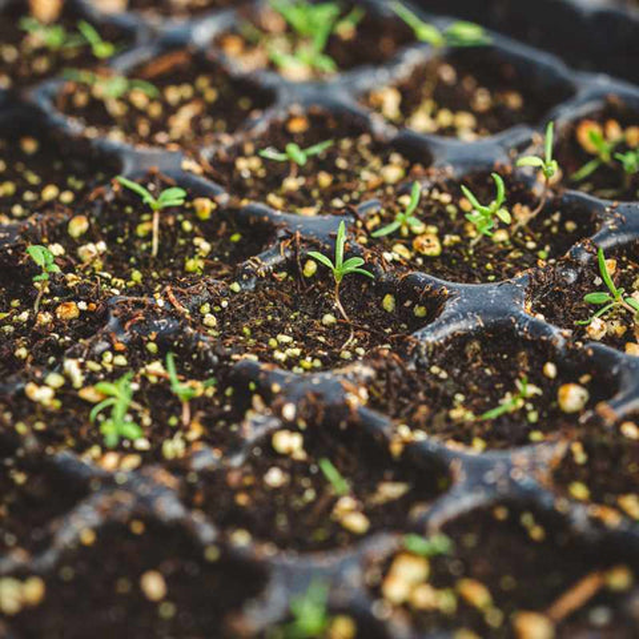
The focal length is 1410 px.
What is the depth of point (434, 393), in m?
0.215
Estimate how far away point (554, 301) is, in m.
0.230
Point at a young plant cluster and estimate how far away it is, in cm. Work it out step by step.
Location: (68, 37)
Endpoints: (20, 25), (115, 48)
Size in pixels = sqrt((115 - 20)^2 + (48 - 25)^2) = 98 px
Real size ≈ 2.0 cm
Depth = focal length * real size / size in pixels = 1410 * 2.0 / 98 = 28.8 cm
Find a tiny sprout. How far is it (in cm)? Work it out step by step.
Location: (341, 265)
Endpoints: (340, 222), (349, 321)
Size in pixels = sqrt((349 - 340)^2 + (321 - 222)^2) = 99 px
Real size ≈ 1.6 cm
Depth = focal length * real size / size in pixels = 1410 * 1.6 / 99 = 22.8 cm
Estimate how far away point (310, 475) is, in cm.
20.5
